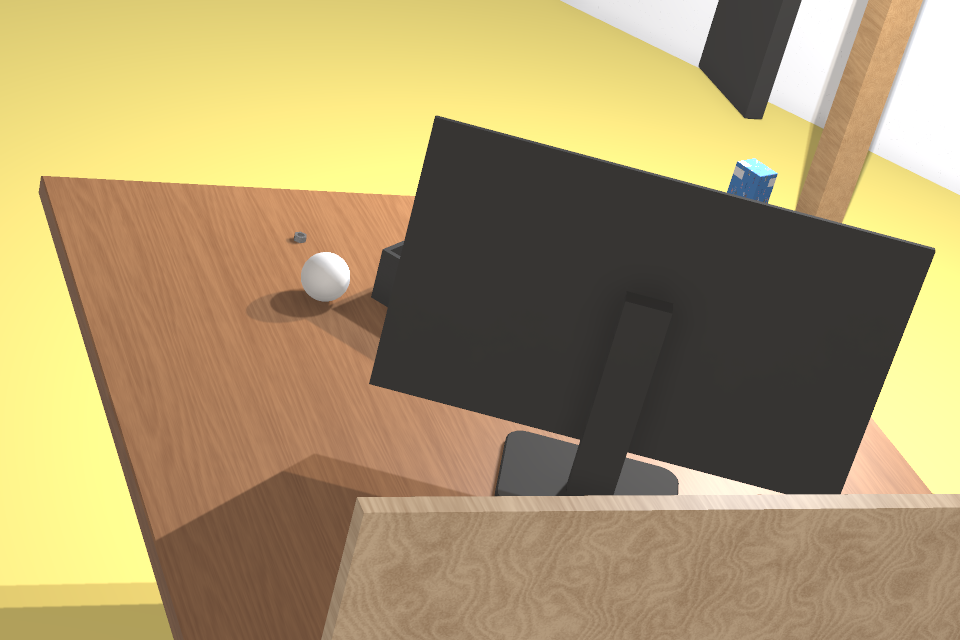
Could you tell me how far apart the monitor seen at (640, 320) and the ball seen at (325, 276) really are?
~0.53 m

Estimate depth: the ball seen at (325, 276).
~2.71 m

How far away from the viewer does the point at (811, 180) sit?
~4.85 m

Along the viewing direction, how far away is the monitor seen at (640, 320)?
~2.36 m

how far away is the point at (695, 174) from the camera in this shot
~4.96 m

